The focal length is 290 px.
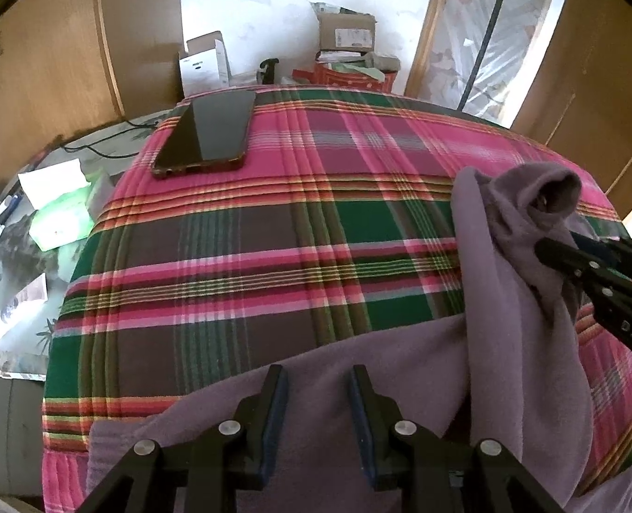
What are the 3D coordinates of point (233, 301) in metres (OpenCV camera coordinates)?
(-0.043, 0.023, 0.142)

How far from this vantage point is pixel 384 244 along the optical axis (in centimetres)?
17.4

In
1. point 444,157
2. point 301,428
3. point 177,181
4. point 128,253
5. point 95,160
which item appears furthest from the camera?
point 95,160

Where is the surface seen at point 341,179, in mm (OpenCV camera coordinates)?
(19, -58, 208)

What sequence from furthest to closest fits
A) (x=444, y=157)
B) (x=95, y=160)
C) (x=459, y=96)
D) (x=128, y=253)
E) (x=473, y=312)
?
(x=459, y=96)
(x=95, y=160)
(x=444, y=157)
(x=128, y=253)
(x=473, y=312)

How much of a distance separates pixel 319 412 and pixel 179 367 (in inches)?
2.77

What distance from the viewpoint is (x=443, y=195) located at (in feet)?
0.701

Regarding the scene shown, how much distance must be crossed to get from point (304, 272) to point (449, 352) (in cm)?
8.7

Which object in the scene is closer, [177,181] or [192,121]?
[177,181]

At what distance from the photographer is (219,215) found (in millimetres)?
176

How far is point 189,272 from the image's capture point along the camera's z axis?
150mm

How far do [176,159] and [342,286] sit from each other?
16.6 centimetres

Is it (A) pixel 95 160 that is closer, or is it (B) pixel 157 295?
(B) pixel 157 295

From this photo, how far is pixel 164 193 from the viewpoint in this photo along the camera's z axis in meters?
0.187

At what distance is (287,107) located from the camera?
0.915ft

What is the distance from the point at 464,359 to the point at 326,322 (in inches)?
2.88

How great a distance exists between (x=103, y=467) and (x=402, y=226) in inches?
8.62

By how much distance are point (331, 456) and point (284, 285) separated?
0.291 feet

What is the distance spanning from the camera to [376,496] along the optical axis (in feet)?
0.272

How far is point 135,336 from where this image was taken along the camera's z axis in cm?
12.4

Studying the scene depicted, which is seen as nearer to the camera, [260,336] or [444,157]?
[260,336]

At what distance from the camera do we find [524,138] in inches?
13.97

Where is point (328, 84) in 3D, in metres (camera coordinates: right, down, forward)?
(0.041, -0.610, 0.873)
